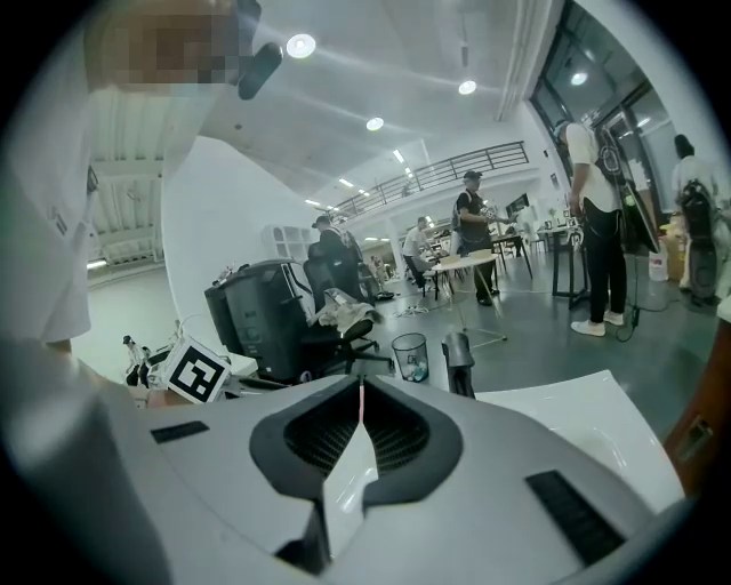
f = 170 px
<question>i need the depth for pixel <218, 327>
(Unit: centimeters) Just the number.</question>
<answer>136.3</answer>
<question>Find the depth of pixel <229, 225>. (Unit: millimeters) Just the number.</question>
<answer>1948</answer>
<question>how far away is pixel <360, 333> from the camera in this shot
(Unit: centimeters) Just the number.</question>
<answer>106.6</answer>
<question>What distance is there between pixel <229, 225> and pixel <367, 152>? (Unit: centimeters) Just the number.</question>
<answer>499.4</answer>
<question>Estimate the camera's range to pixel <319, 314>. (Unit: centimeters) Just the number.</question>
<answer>139.0</answer>
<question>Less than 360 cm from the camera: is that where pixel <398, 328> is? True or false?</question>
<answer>True</answer>
